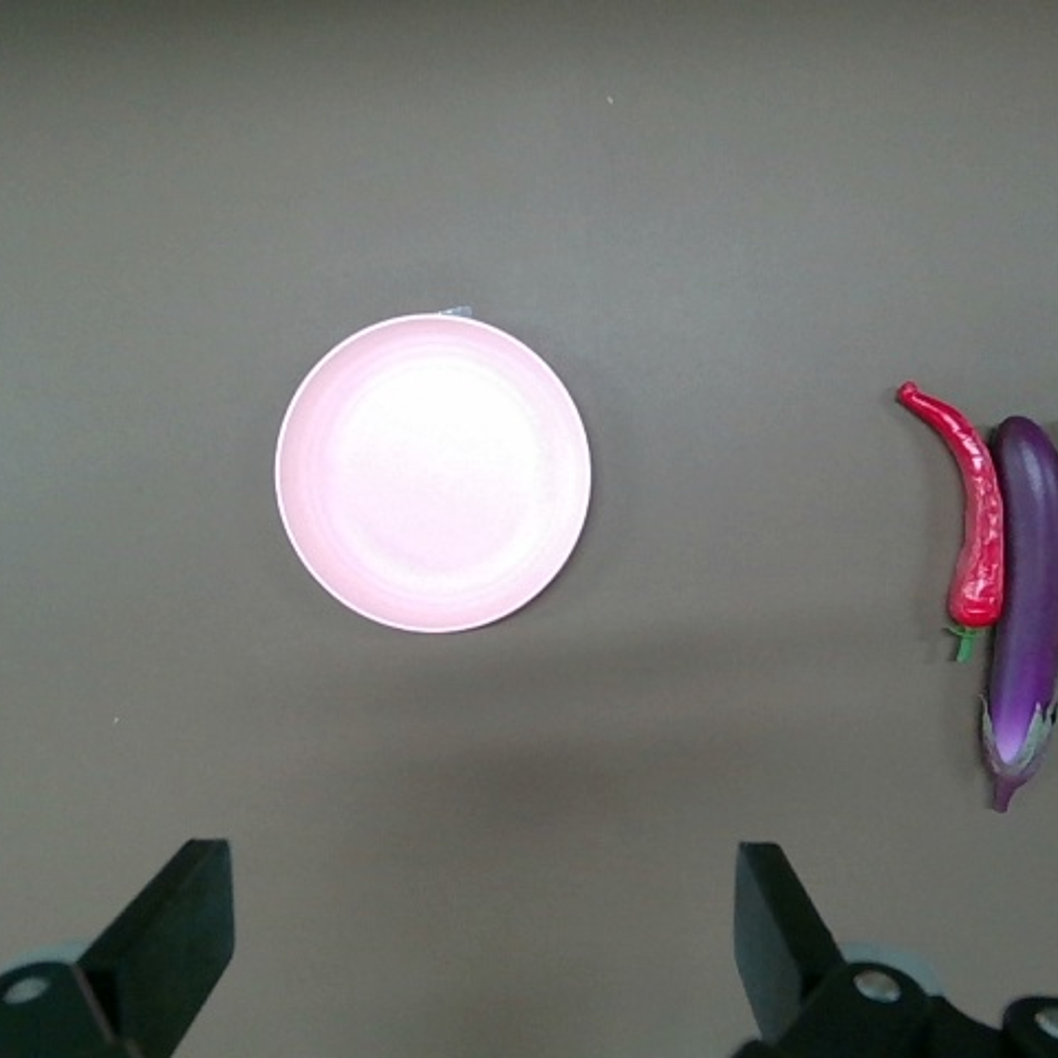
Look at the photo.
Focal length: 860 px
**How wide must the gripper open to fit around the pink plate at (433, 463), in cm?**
19.5 cm

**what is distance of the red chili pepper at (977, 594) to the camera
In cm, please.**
52.3 cm

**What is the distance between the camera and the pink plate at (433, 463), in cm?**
54.7 cm

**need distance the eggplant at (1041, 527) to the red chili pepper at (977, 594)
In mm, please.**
53 mm

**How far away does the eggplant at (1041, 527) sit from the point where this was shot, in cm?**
50.9 cm

